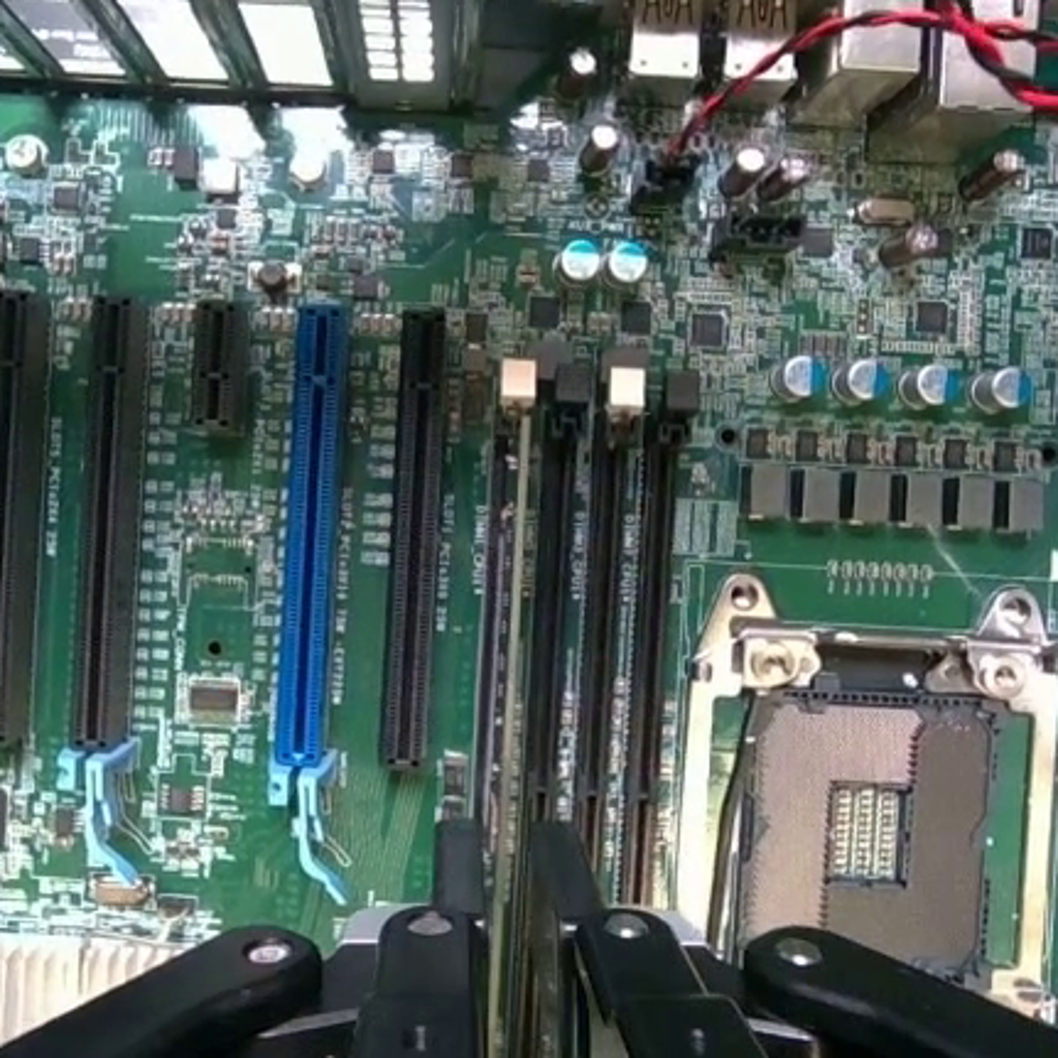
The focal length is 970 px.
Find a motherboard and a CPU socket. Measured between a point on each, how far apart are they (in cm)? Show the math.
Motherboard: pixel (241, 629), depth: about 19.9 cm
CPU socket: pixel (870, 811), depth: about 19.6 cm
Gap in the image plane: about 13.4 cm
Depth gap = 19.9 - 19.6 = 0.3 cm
Straight-line distance = sqrt(gap in the image plane^2 + depth gap^2) = sqrt(13.4^2 + 0.3^2) = 13.4 cm
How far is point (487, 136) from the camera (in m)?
0.198
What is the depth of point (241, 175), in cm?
19.9
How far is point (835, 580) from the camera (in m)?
0.197
